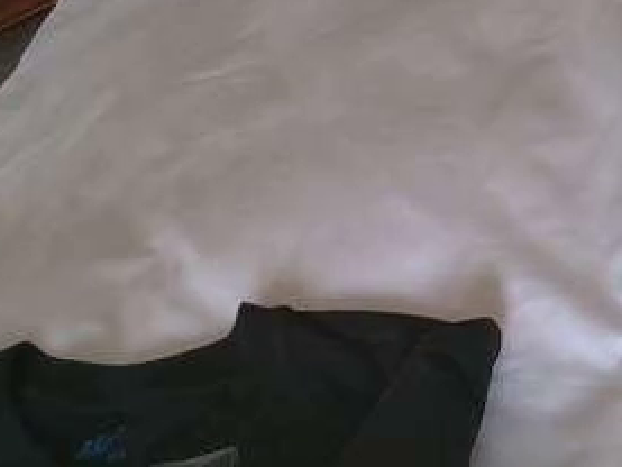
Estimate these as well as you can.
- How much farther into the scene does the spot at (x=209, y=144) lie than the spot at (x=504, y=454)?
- 28.6 centimeters.
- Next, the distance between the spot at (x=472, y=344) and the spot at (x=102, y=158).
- 41.7 centimeters.
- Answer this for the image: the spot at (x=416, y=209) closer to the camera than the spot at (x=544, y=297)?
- Nope.
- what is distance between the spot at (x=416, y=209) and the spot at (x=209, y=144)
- 21.7 centimeters.
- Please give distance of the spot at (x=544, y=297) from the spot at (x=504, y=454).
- 7.5 centimeters.
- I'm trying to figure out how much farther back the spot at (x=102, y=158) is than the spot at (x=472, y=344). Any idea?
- 33.4 centimeters.
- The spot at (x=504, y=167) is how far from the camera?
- 44.4 centimeters.
